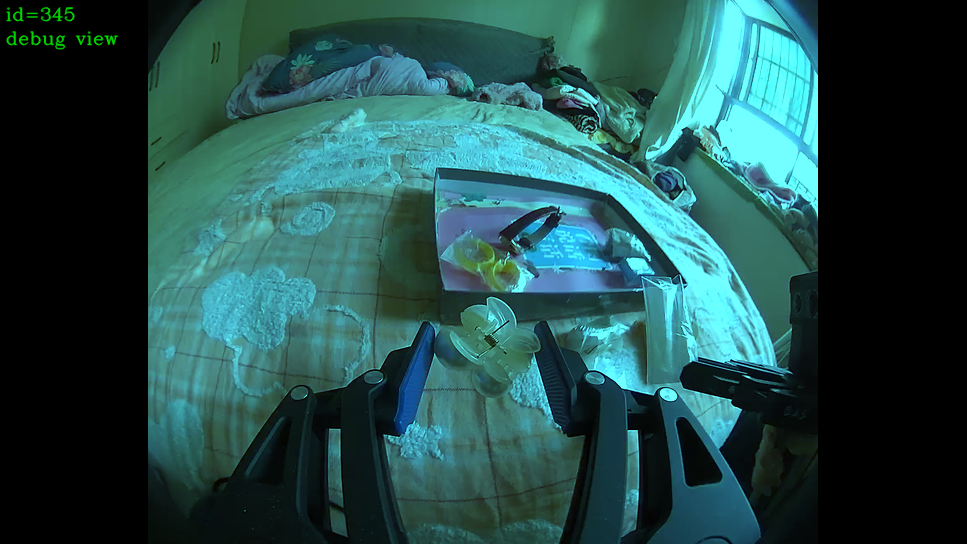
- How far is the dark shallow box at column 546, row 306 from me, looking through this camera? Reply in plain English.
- It's about 20.7 centimetres away.
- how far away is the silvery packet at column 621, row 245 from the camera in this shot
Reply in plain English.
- The silvery packet at column 621, row 245 sits about 30.1 centimetres away.
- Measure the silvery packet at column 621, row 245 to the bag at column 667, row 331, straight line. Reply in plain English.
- Roughly 17.8 centimetres in a straight line.
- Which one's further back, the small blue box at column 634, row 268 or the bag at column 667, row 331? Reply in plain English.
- The small blue box, I'd say.
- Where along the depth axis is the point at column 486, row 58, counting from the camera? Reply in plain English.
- It's 147.0 centimetres away.
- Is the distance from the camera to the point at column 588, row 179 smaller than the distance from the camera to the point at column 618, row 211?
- No.
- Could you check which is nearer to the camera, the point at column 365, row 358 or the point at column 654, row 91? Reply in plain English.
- It looks like the point at column 365, row 358 is nearer.
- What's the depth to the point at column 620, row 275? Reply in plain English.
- It's roughly 29.1 centimetres from the lens.
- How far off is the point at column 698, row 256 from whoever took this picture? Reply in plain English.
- About 38.8 centimetres.
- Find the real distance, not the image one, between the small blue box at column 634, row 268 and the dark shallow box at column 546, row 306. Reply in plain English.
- I get 14.5 centimetres.
